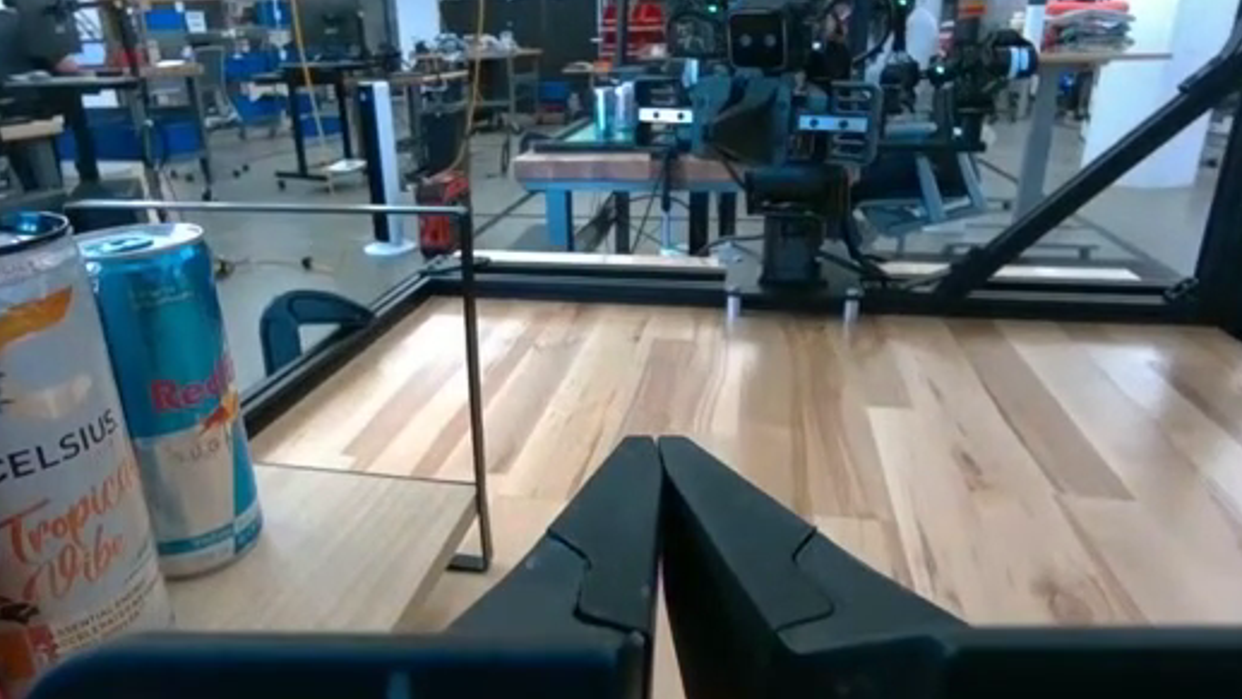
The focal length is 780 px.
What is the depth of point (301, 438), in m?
0.529
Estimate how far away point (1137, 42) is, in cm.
370.9
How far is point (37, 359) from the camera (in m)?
0.203
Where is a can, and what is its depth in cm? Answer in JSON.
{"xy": [147, 260], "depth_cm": 27.8}
